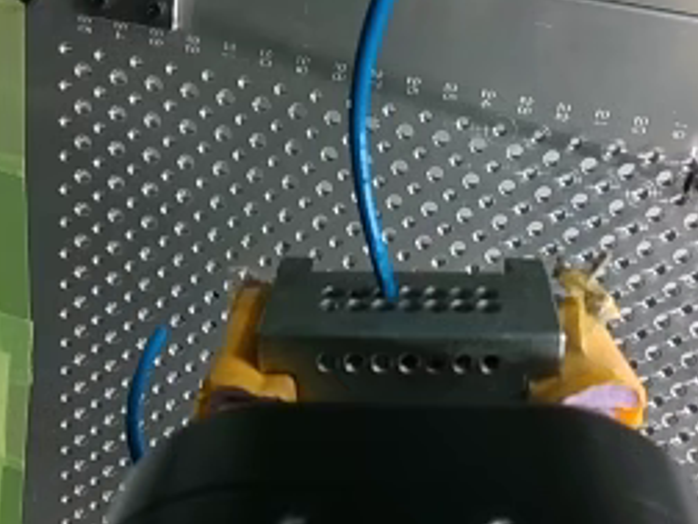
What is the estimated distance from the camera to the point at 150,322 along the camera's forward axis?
527mm

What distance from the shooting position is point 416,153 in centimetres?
45.6

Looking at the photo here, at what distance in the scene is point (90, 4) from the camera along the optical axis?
1.525 ft

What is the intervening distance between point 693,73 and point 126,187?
320mm

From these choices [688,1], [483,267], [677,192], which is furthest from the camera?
[483,267]

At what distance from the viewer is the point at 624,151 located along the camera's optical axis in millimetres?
430

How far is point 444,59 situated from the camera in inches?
17.01

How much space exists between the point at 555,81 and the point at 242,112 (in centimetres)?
17.1

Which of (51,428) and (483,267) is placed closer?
(483,267)

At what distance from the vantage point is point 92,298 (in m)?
0.529

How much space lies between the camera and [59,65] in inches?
18.95

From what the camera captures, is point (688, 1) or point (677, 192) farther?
point (677, 192)

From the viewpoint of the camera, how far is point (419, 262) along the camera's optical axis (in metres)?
0.477

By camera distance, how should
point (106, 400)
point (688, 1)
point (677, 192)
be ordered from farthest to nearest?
point (106, 400)
point (677, 192)
point (688, 1)

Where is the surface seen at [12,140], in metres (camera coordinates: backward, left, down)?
(-0.512, 0.200, -0.072)

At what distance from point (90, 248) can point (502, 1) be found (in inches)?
11.14

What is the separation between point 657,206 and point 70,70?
1.095ft

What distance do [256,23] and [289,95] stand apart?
0.041 meters

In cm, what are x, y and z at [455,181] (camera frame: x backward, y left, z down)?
(-45.4, -5.9, -4.4)

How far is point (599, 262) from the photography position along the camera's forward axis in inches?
17.88

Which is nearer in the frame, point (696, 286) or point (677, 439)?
point (696, 286)

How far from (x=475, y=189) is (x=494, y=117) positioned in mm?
41

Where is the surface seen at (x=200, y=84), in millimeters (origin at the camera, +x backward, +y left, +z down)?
(-464, 81, -97)
